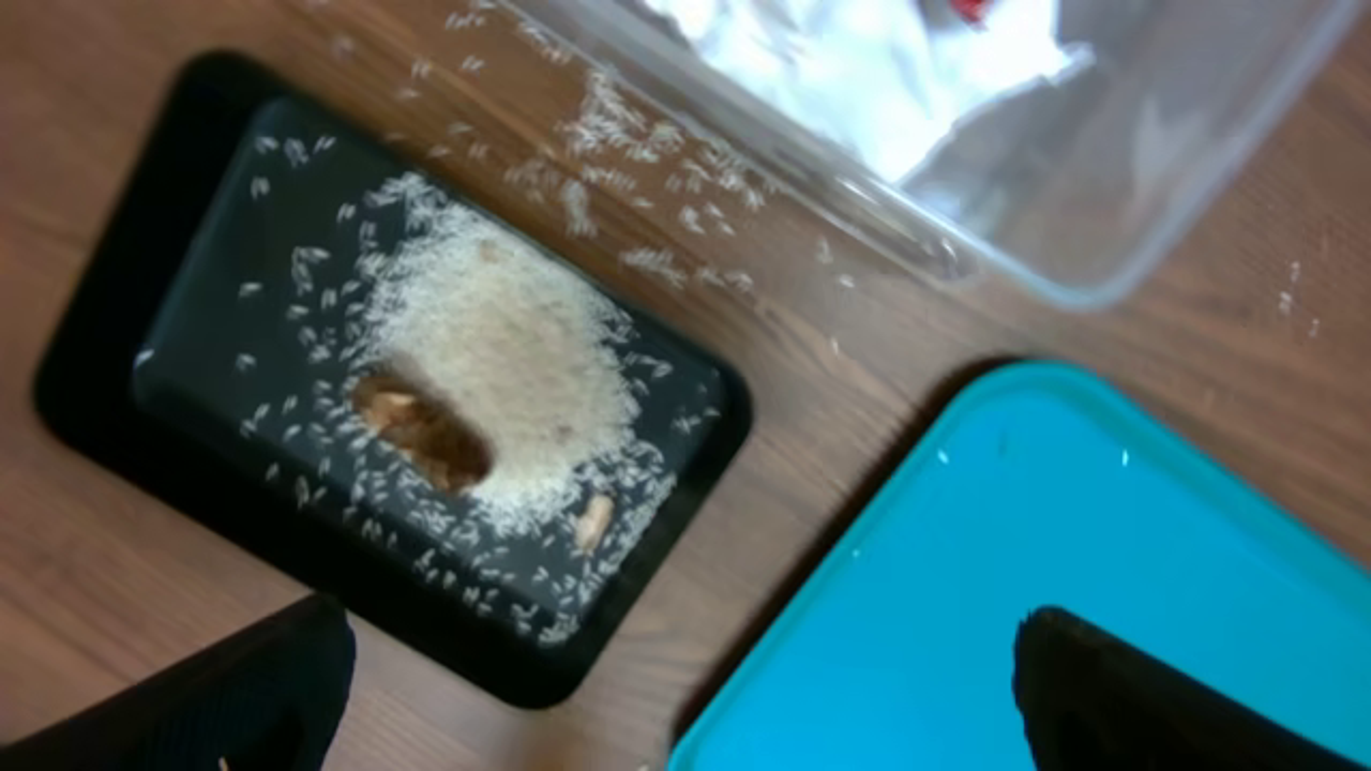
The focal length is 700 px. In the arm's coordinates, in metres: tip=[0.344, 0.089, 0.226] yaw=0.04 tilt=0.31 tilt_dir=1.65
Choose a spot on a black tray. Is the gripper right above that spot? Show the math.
Black tray: at (151, 416)
Spot straight below the gripper: (695, 390)
Gap right in the picture ≈ -0.255 m
Gap up in the picture ≈ -0.017 m
Picture right, in the arm's axes = (cos(yaw), sin(yaw)) = (cos(0.04), sin(0.04)) = (0.999, 0.040)
Picture up, in the arm's axes = (-sin(yaw), cos(yaw)) = (-0.040, 0.999)
Move = gap right * picture right + gap up * picture up = -0.255 * (0.999, 0.040) + (-0.017) * (-0.040, 0.999) = (-0.254, -0.027) m
New position = tip + move = (0.344, 0.089) + (-0.254, -0.027) = (0.090, 0.062) m
Distance to move = sqrt((-0.254)^2 + (-0.027)^2) = 0.255 m
Lined up (within 0.02 m)? 0.255 >= 0.02, so no
